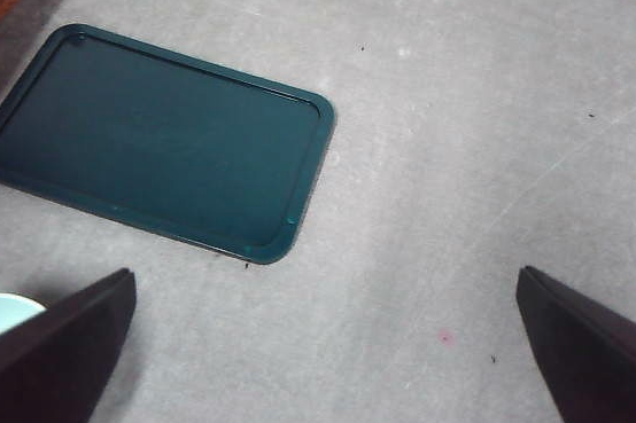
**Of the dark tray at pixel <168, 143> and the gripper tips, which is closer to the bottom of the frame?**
The gripper tips

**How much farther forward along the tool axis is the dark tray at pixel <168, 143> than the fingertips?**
308 millimeters

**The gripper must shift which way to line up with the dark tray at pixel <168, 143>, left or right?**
Left

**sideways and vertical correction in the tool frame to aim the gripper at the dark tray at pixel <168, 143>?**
Left 133 millimeters, then down 73 millimeters

